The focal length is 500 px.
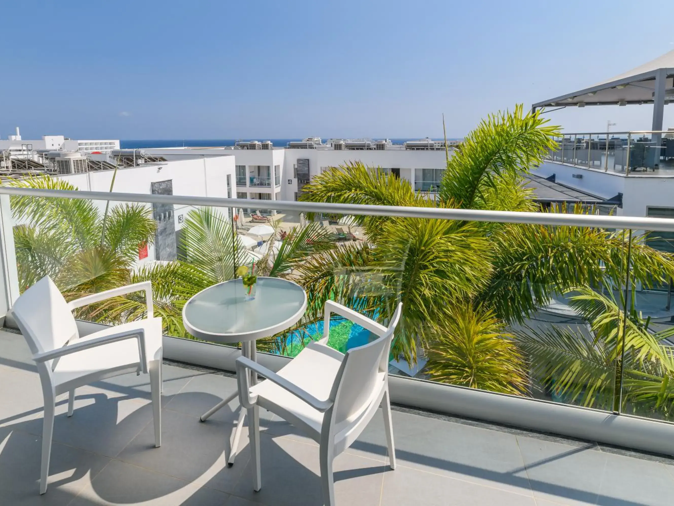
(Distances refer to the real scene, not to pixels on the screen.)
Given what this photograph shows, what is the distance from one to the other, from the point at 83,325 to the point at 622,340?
3632 mm

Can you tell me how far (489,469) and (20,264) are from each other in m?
3.82

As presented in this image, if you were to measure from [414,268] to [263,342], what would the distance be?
108cm

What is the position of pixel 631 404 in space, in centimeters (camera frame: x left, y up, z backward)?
(-148, -76, -249)

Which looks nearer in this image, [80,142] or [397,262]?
[397,262]

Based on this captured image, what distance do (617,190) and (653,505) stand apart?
11.7 meters

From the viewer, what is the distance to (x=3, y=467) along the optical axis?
2.35 m

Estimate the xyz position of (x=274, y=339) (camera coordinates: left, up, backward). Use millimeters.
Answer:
(396, -547, -3129)

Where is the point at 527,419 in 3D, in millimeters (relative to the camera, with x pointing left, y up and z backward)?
(-1006, -878, -2619)

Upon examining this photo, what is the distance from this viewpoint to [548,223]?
2531mm

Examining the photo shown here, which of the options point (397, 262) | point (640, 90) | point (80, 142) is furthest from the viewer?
point (80, 142)

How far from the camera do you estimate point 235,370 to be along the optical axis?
10.9 feet

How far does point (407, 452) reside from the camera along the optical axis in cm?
244

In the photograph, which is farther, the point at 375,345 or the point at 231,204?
the point at 231,204

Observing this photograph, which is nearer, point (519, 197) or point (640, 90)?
point (519, 197)

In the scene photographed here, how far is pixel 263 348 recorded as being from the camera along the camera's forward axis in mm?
3194

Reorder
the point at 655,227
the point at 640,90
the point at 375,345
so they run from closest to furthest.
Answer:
the point at 375,345, the point at 655,227, the point at 640,90

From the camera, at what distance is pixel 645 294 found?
2.44 m

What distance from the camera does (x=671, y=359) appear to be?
2.40 metres

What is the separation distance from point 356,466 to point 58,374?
1.43 m

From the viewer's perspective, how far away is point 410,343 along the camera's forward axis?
279cm

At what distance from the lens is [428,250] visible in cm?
286

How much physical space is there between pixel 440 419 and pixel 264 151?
36477 millimetres
